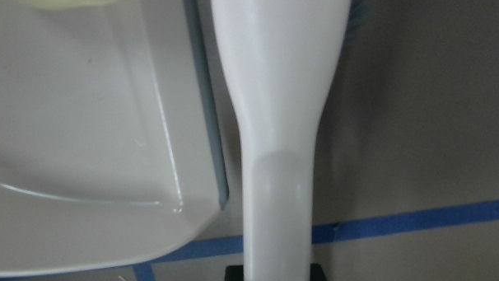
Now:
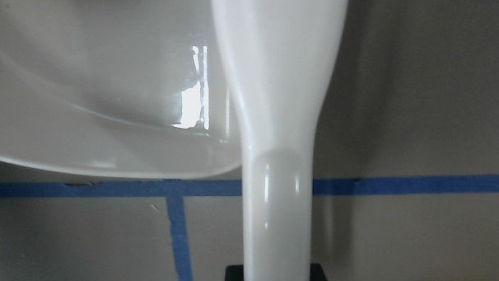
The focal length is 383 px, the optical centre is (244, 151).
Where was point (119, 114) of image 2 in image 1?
[65, 189]
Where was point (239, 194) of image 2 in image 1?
[210, 255]
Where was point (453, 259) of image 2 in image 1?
out of view
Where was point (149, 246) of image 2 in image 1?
out of view
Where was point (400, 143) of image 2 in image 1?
[376, 180]
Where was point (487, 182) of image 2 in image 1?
[482, 210]
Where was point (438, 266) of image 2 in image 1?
out of view
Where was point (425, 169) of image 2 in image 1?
[409, 204]
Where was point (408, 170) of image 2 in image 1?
[391, 207]
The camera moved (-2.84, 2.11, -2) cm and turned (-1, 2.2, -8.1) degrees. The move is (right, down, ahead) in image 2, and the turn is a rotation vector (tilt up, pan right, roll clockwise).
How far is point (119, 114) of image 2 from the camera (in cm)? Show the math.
Same point in image 1: (65, 189)
Lens distortion: small
Without the rotation = (65, 189) rotated by (1, -2.2, 8.1) degrees = (44, 156)
Disparity in x = 44 - 119 = -75 px
Pixels from centre = 44 - 244 = -200 px
Depth = (focal length * move right - pixels from centre * move ahead) / disparity = (383 * (-2.84) - (-200) * (-2)) / (-75) = (-1087.72 - 400) / (-75) = -1487.72 / (-75) = 19.8 cm
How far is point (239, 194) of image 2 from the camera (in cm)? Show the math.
Same point in image 1: (210, 255)
Lens distortion: small
Without the rotation = (210, 255) rotated by (1, -2.2, 8.1) degrees = (181, 242)
Disparity in x = 181 - 239 = -58 px
Pixels from centre = 181 - 244 = -63 px
Depth = (focal length * move right - pixels from centre * move ahead) / disparity = (383 * (-2.84) - (-63) * (-2)) / (-58) = (-1087.72 - 126) / (-58) = -1213.72 / (-58) = 20.9 cm
